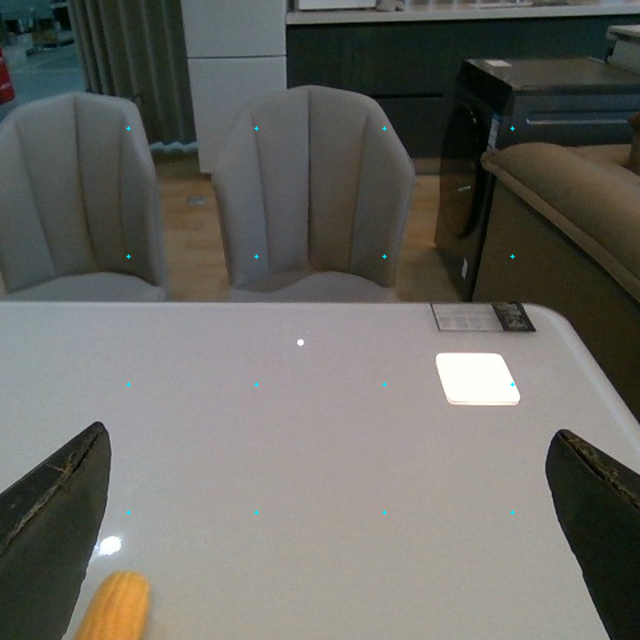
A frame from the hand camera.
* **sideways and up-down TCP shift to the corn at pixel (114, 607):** 131 millimetres left, 295 millimetres down
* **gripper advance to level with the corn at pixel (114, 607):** 151 millimetres
